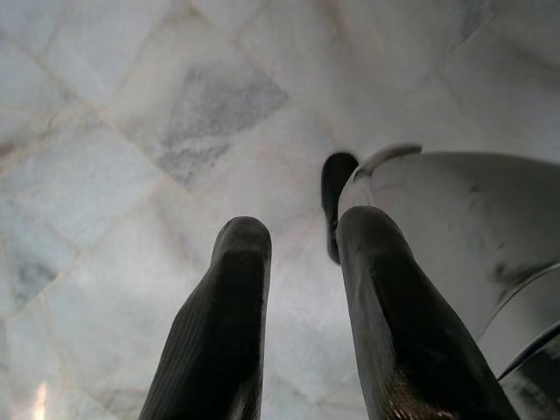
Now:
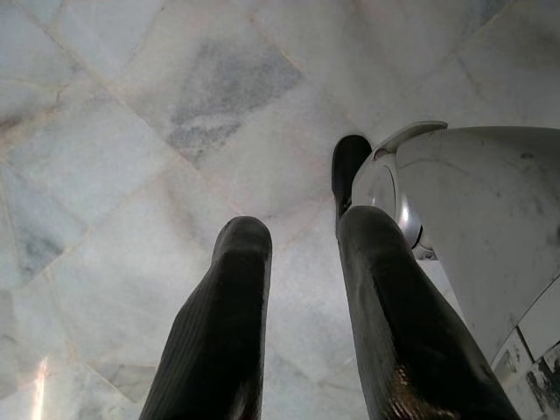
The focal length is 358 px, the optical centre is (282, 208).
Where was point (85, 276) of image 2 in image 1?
[79, 301]
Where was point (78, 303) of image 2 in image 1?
[72, 328]
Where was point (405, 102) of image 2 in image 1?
[390, 119]
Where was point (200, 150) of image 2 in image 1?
[191, 172]
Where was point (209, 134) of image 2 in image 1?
[199, 156]
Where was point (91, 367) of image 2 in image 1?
[86, 394]
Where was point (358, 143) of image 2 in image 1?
[345, 160]
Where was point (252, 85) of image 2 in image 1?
[240, 107]
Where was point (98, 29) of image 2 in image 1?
[88, 57]
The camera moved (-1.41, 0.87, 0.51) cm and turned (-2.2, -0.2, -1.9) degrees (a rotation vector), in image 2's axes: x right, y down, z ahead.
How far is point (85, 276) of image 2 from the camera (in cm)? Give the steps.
Match in image 1: (79, 301)
Lens distortion: small
Without the rotation = (79, 301) rotated by (2.2, 0.2, 1.9) degrees = (80, 280)
Disparity in x = 80 − 85 = -5 px, too small to triangulate
Depth by eye ≈ 69.8 cm
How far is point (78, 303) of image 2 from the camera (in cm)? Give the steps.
Match in image 1: (72, 328)
Lens distortion: small
Without the rotation = (72, 328) rotated by (2.2, 0.2, 1.9) degrees = (73, 306)
Disparity in x = 73 − 78 = -5 px, too small to triangulate
Depth by eye ≈ 70.8 cm
